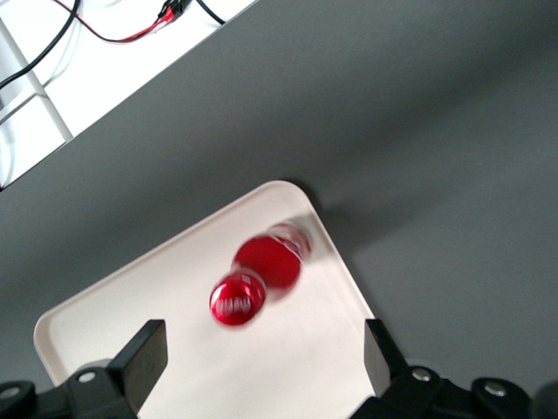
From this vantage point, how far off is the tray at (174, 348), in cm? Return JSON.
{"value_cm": 37.6}

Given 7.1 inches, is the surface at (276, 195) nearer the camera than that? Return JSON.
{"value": false}

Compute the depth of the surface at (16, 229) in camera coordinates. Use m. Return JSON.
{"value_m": 0.398}

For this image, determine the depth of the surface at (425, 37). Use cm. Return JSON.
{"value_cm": 32.2}

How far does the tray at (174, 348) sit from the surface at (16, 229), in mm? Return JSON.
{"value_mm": 239}

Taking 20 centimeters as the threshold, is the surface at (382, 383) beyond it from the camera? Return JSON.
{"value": false}

